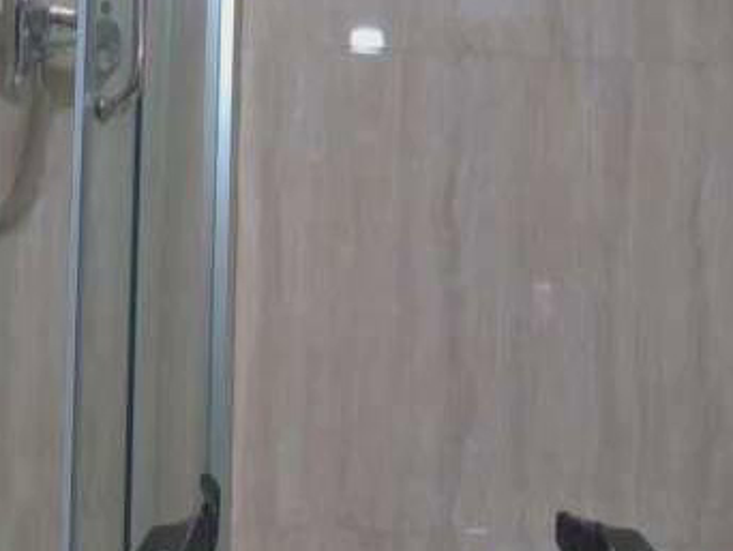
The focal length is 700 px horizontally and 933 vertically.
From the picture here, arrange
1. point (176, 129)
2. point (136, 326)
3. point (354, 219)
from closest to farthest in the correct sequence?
1. point (136, 326)
2. point (176, 129)
3. point (354, 219)

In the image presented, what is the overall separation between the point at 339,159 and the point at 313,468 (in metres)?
0.360

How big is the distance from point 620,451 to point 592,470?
4.9 cm

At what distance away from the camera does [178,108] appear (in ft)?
3.036

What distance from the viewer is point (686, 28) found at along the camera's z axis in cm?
111.8

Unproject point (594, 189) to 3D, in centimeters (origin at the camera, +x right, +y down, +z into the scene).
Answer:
(35.7, -10.1, 110.2)

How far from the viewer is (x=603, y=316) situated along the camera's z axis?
1087 mm

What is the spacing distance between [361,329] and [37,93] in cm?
57.3

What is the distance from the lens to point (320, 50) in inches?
43.53

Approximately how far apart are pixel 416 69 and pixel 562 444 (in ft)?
1.623

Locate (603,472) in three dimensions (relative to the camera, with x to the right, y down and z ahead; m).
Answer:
(0.361, 0.228, 1.060)

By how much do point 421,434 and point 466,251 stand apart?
0.224 m

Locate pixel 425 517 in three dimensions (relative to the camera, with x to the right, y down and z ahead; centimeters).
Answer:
(8.5, 27.5, 104.0)

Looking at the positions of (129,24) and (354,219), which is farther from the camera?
(354,219)

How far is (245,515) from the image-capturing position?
1.023 m

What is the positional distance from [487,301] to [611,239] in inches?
8.34

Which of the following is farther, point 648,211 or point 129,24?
point 648,211

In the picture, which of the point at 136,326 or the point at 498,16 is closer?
the point at 136,326

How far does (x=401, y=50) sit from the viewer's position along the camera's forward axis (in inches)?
43.65

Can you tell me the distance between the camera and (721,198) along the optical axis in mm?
1101

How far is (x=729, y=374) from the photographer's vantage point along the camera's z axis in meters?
1.075

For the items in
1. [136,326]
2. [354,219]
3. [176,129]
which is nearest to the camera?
[136,326]

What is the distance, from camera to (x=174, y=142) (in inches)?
35.27
